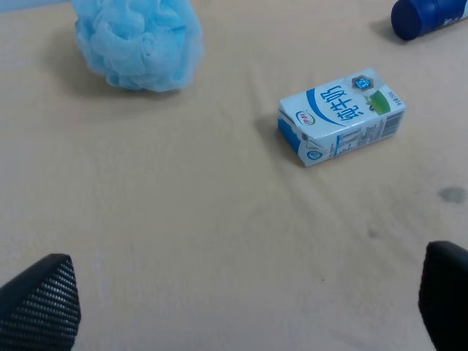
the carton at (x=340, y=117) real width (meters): 0.07
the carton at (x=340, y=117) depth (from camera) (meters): 0.43
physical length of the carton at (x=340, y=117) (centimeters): 11
